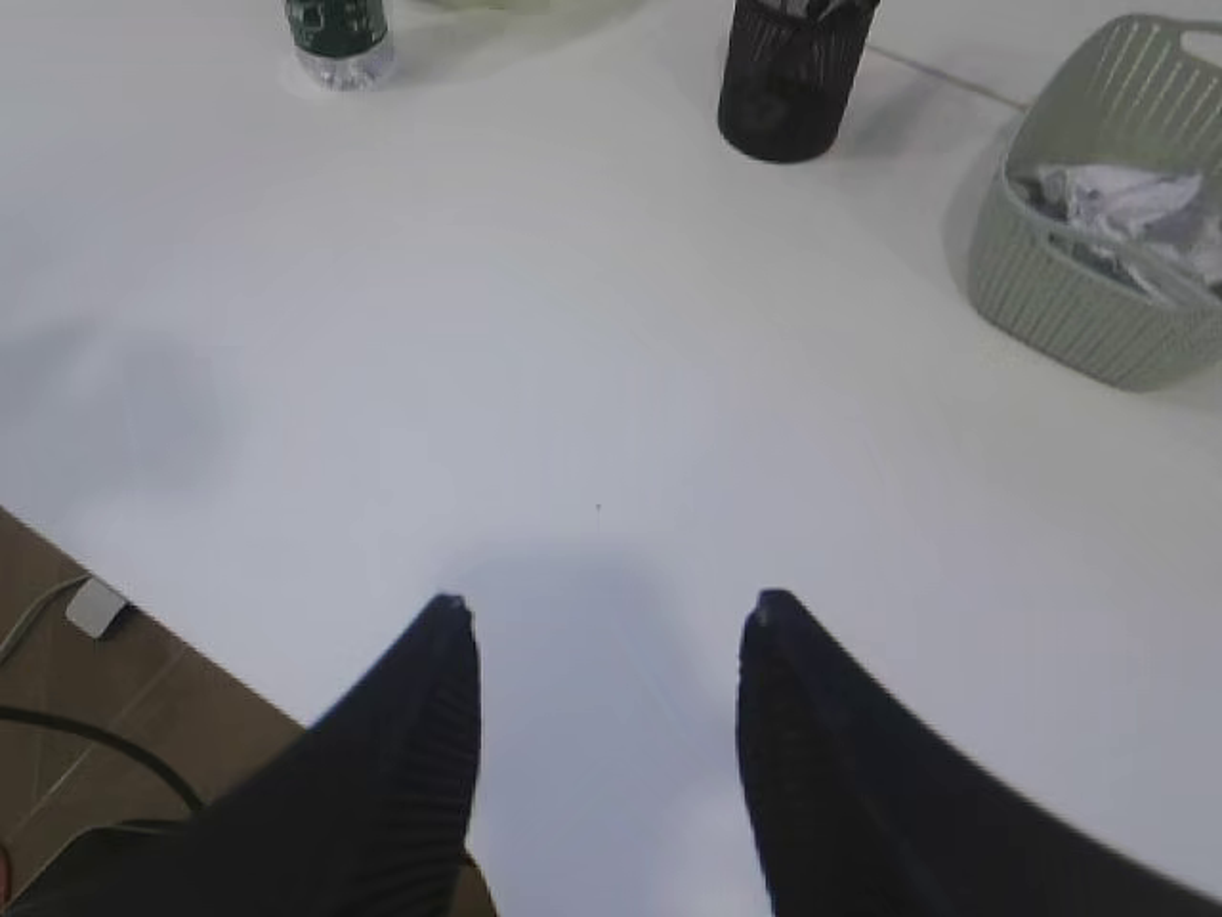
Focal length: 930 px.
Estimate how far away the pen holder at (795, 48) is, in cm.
54.8
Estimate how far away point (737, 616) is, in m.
0.43
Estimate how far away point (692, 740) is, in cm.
39.8
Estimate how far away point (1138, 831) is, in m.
0.38
